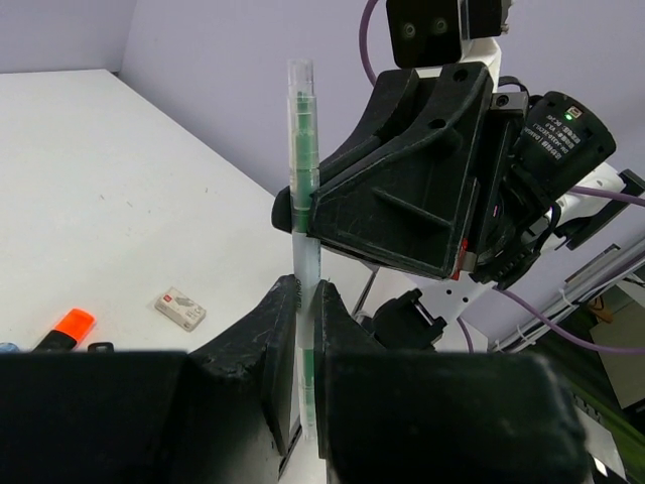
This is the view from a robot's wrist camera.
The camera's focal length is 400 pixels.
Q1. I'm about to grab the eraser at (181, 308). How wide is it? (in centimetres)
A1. 3.2

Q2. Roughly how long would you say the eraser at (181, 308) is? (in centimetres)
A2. 5.6

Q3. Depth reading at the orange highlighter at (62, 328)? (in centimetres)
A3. 39.2

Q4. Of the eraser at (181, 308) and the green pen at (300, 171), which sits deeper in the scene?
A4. eraser

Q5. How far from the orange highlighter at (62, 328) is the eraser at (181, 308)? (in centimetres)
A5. 12.5

